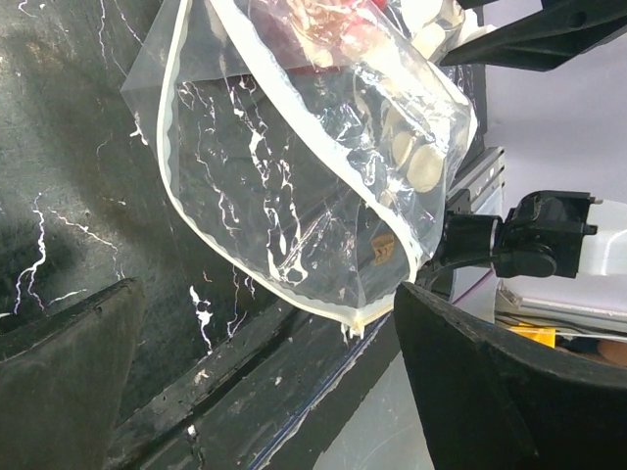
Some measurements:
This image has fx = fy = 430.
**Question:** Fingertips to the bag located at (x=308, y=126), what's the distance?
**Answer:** 61 mm.

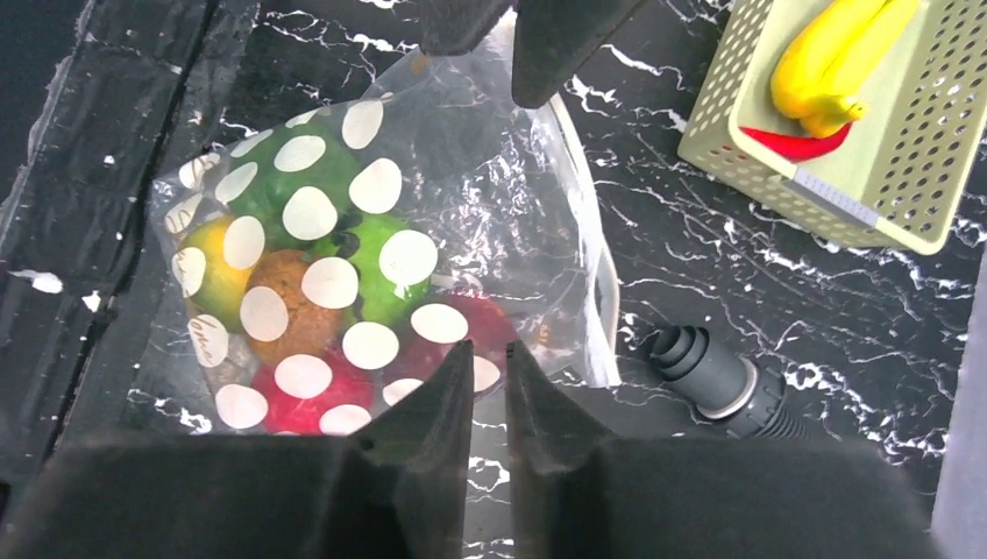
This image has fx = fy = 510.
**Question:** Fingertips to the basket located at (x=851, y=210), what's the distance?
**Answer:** 354 mm.

